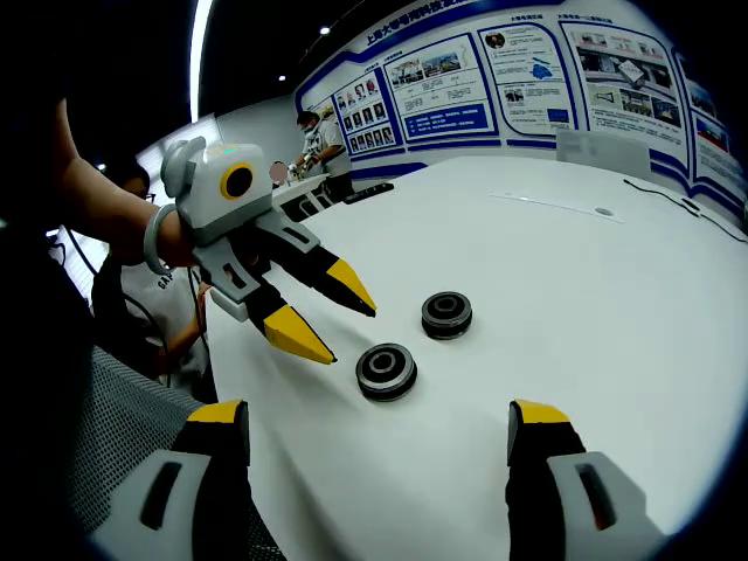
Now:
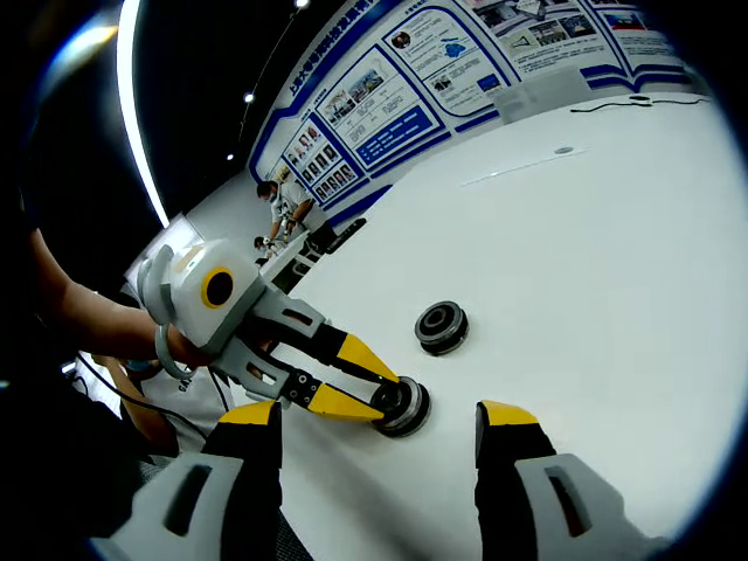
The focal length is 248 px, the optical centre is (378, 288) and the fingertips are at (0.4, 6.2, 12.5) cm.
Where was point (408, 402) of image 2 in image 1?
[399, 371]
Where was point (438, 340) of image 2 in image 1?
[442, 325]
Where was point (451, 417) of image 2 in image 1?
[436, 400]
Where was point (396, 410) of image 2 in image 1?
[385, 375]
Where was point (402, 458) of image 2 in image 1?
[376, 423]
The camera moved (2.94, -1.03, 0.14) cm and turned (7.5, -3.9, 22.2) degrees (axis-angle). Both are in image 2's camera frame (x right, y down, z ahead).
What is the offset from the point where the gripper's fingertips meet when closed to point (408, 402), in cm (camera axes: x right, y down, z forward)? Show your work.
Match in image 1: (399, 371)
Lens distortion: small
Corrected for the turn = (399, 371) rotated by (-7.5, 3.9, -22.2) degrees = (456, 391)
Shift in x = 456 - 408 = 48 px
Pixels from centre = 456 - 378 = 78 px
Depth = (focal length × move right - pixels from centre × move ahead) / shift = (248 × 2.94 - 78 × 0.14) / 48 = (729.12 - 10.92) / 48 = 718.2 / 48 = 15.0 cm
Right of the camera ≈ 1.9 cm
Down from the camera ≈ 7.5 cm
From the fingertips = (right, down, depth) - fingertips = (1.9, 7.5, 15.0) - (0.4, 6.2, 12.5) = (1.5, 1.3, 2.5) cm
Between the fingers? no
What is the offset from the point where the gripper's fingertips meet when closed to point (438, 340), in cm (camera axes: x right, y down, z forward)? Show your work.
Match in image 1: (442, 325)
Lens distortion: small
Corrected for the turn = (442, 325) rotated by (-7.5, 3.9, -22.2) degrees = (478, 328)
Shift in x = 478 - 438 = 40 px
Pixels from centre = 478 - 378 = 100 px
Depth = (focal length × move right - pixels from centre × move ahead) / shift = (248 × 2.94 - 100 × 0.14) / 40 = (729.12 - 14) / 40 = 715.12 / 40 = 17.9 cm
Right of the camera ≈ 4.5 cm
Down from the camera ≈ 3.9 cm
From the fingertips = (right, down, depth) - fingertips = (4.5, 3.9, 17.9) - (0.4, 6.2, 12.5) = (4.1, -2.3, 5.4) cm
Between the fingers? no
